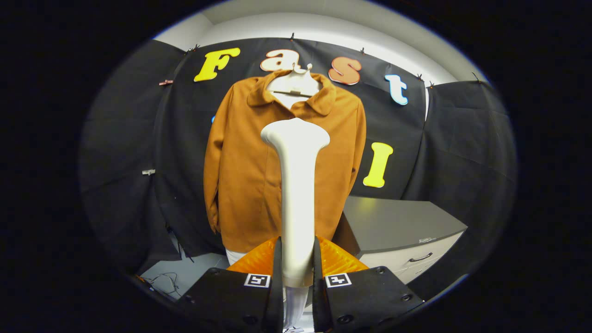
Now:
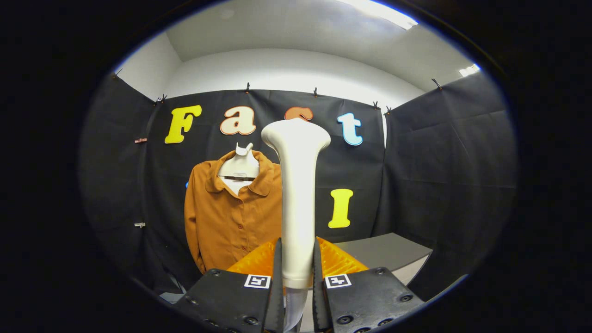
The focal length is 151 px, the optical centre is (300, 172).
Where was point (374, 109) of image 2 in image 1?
[418, 80]
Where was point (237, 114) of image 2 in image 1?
[281, 55]
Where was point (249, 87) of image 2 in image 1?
[293, 36]
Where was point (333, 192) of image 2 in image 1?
[374, 145]
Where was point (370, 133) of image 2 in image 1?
[414, 99]
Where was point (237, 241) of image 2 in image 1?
[275, 175]
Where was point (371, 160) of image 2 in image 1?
[413, 124]
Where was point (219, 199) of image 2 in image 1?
[264, 114]
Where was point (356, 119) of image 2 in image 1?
[403, 82]
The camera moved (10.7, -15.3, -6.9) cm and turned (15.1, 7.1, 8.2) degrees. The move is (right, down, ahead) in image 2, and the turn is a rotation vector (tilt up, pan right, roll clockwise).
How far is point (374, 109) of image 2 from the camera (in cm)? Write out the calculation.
Same point in image 1: (418, 80)
Lens distortion: too large to triangulate
Depth by eye ≈ 107.9 cm
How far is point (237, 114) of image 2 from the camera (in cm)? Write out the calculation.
Same point in image 1: (281, 55)
Lens distortion: too large to triangulate
Depth by eye ≈ 88.5 cm
